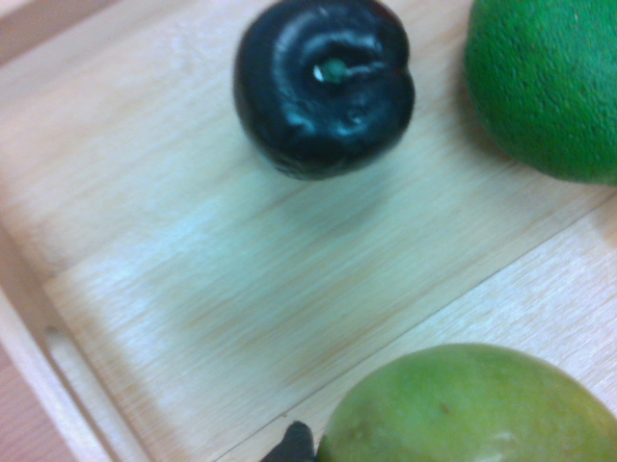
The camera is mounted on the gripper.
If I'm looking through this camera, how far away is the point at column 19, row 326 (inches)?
7.3 in
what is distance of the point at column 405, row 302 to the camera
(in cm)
22.8 cm
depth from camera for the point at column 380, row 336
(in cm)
22.6 cm
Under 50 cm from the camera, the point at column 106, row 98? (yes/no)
Yes
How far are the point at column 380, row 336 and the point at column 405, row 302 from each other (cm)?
1.6 cm
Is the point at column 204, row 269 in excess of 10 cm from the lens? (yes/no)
Yes
